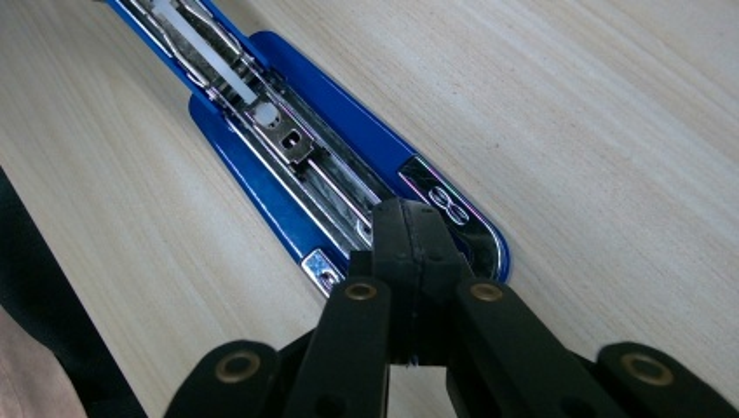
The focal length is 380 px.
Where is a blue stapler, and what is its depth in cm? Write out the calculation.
Location: (319, 161)
Endpoints: (252, 197), (349, 95)
Span in the image = √((349 - 252)² + (197 - 95)²) = 141 px
Actual span ≈ 5.6 cm
Depth = focal length × actual span / span in the image = 380 × 5.6 / 141 = 15.1 cm
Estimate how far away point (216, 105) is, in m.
0.147
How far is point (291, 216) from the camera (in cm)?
14.5
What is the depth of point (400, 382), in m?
0.130
